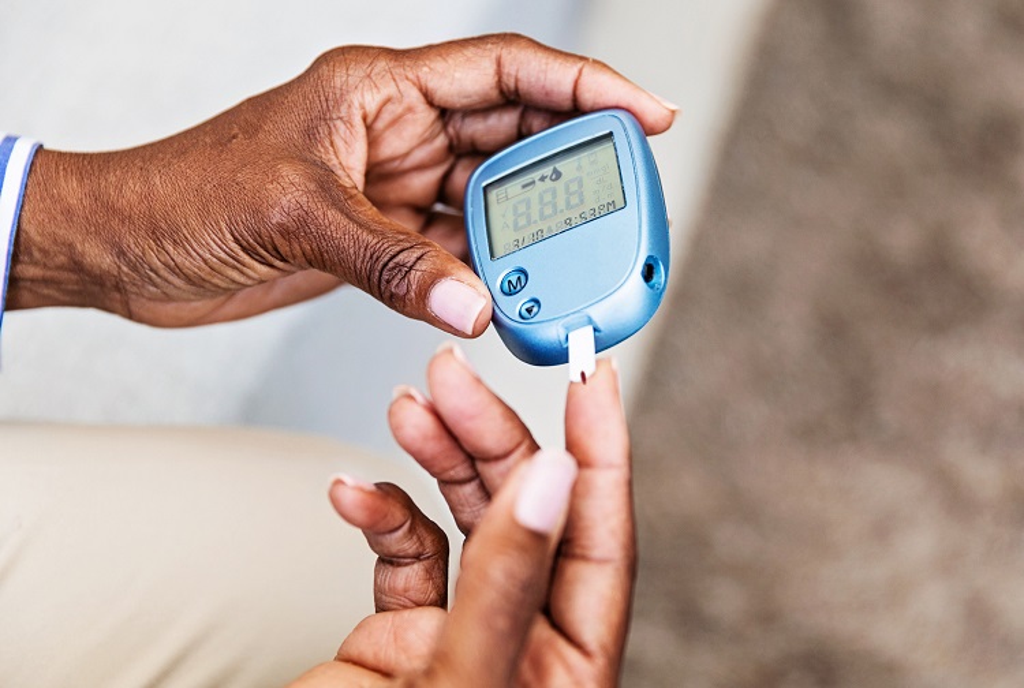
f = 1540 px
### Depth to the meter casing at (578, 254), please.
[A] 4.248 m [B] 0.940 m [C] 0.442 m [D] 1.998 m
C

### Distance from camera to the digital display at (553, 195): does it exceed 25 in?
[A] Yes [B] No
B

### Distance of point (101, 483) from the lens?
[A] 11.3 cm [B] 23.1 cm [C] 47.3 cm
C

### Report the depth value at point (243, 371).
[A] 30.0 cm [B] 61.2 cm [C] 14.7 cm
B

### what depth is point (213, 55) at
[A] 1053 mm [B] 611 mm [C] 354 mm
B

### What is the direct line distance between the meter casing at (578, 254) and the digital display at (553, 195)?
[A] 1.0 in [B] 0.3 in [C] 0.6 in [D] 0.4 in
A

